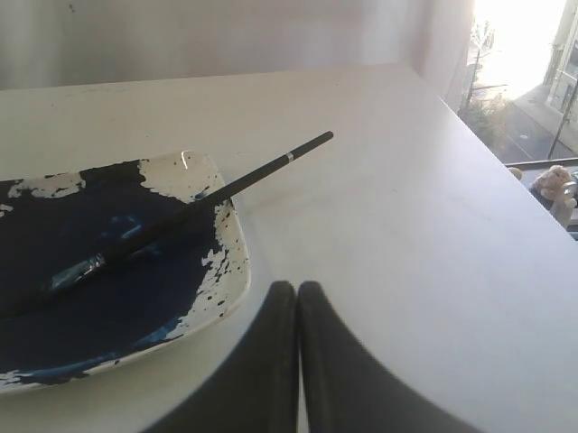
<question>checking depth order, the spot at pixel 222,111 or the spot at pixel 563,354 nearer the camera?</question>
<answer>Measured from the camera, the closer of the spot at pixel 222,111 and the spot at pixel 563,354 is the spot at pixel 563,354.</answer>
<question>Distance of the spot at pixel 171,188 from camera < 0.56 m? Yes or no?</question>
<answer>Yes.</answer>
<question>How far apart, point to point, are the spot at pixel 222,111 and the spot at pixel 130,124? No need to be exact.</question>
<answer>A straight line from the spot at pixel 222,111 to the spot at pixel 130,124 would be 0.12 m long.</answer>
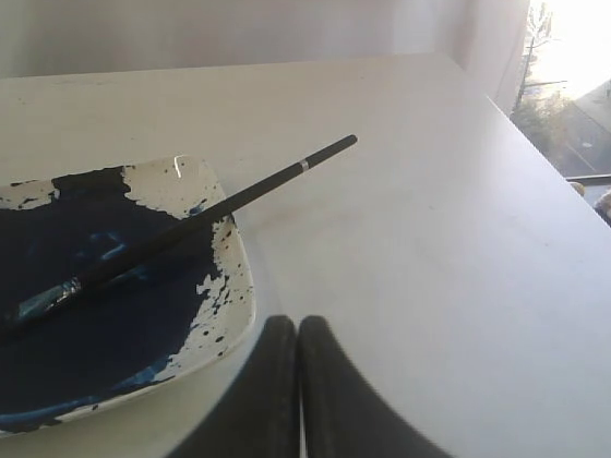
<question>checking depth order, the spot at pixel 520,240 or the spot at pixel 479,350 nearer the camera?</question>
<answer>Measured from the camera, the closer of the spot at pixel 520,240 and the spot at pixel 479,350 is the spot at pixel 479,350.</answer>
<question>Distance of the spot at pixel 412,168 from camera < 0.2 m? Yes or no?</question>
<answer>No.</answer>
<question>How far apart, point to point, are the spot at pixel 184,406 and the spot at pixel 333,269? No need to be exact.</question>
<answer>A straight line from the spot at pixel 184,406 to the spot at pixel 333,269 would be 0.14 m long.</answer>
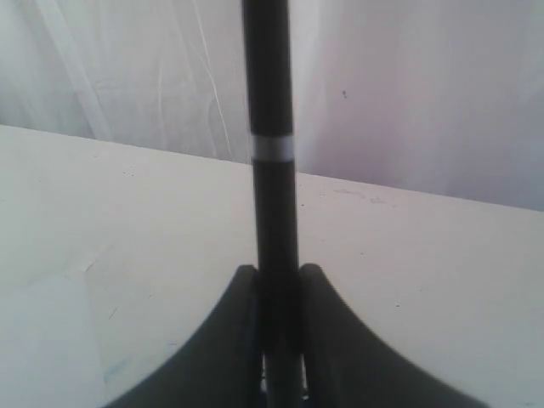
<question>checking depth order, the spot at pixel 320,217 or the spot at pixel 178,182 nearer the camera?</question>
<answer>Measured from the camera, the closer of the spot at pixel 320,217 and the spot at pixel 178,182 is the spot at pixel 320,217.</answer>
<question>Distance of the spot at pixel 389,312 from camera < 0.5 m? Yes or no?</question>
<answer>Yes.</answer>
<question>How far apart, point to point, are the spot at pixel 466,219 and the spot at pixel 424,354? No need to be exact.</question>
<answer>A straight line from the spot at pixel 466,219 to the spot at pixel 424,354 would be 0.19 m long.</answer>
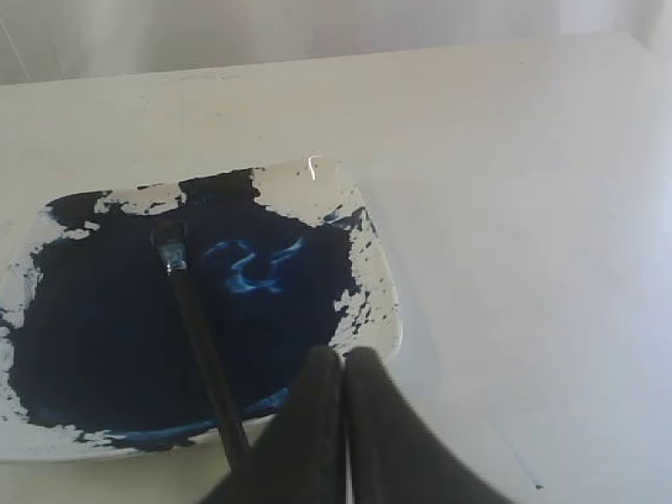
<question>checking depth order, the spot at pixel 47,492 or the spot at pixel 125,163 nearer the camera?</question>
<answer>Measured from the camera, the closer of the spot at pixel 47,492 and the spot at pixel 125,163 is the spot at pixel 47,492.</answer>
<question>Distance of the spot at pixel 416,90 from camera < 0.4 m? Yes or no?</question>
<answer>No.</answer>
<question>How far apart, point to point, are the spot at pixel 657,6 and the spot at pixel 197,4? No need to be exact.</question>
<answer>A straight line from the spot at pixel 657,6 to the spot at pixel 197,4 would be 0.56 m long.</answer>
